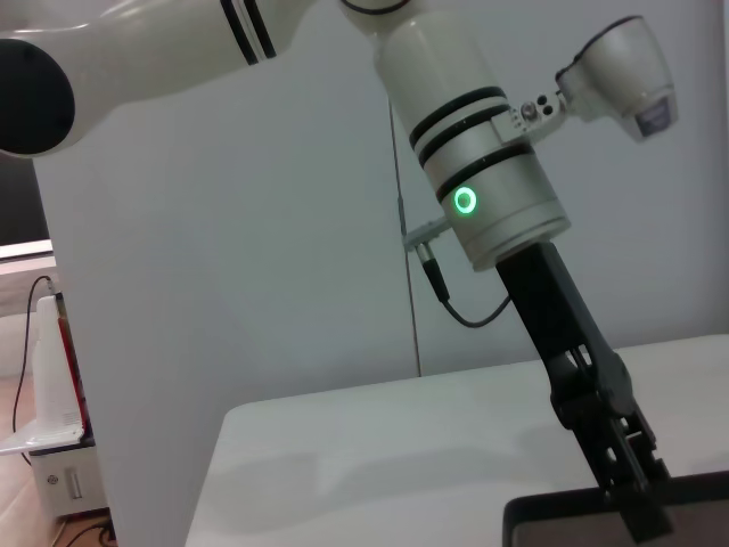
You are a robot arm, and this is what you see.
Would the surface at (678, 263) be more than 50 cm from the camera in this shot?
Yes
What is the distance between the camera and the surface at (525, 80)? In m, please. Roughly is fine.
0.74 m
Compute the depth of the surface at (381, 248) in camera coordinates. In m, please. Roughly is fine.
0.77 m
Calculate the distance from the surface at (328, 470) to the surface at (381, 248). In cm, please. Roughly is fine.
27 cm
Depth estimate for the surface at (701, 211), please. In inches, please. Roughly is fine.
31 in
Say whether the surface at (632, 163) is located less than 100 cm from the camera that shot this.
Yes
